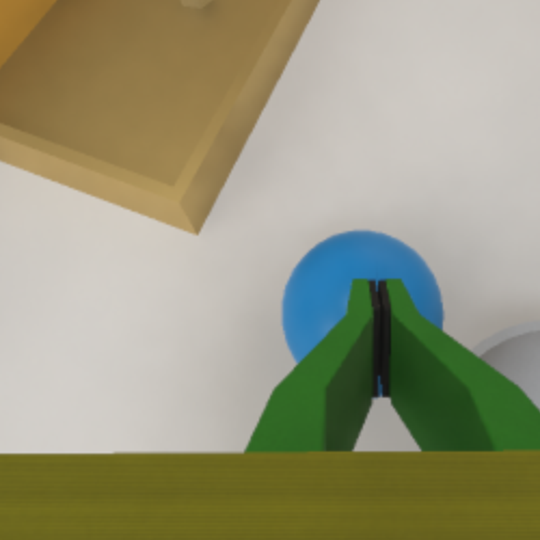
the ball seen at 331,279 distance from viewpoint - 15 cm.
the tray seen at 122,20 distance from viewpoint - 24 cm.
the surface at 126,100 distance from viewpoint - 23 cm.
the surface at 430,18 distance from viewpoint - 23 cm.
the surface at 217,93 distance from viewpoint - 23 cm.
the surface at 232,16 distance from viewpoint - 24 cm.
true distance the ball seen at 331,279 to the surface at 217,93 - 11 cm.
